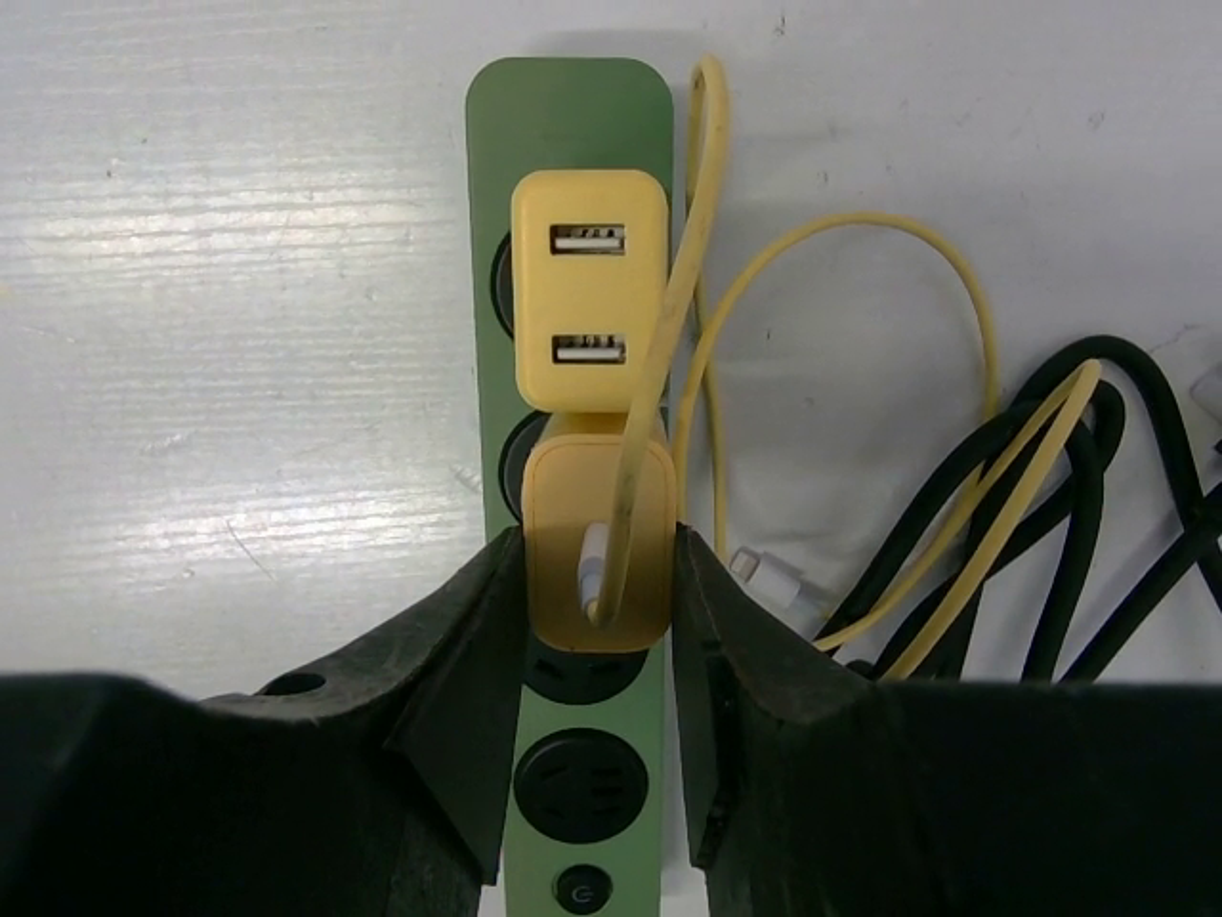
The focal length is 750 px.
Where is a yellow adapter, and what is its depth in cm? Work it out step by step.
Location: (592, 228)
Edge pixels: (589, 170), (589, 411)
Size in the image = 411 - 170 = 241 px
True size ~ 3.9 cm
Depth = focal length * true size / size in the image = 750 * 3.9 / 241 = 12.1 cm
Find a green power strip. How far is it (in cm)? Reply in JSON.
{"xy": [541, 113], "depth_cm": 15.5}
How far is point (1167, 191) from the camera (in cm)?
19.6
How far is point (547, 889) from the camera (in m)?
0.21
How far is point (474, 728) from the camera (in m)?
0.06
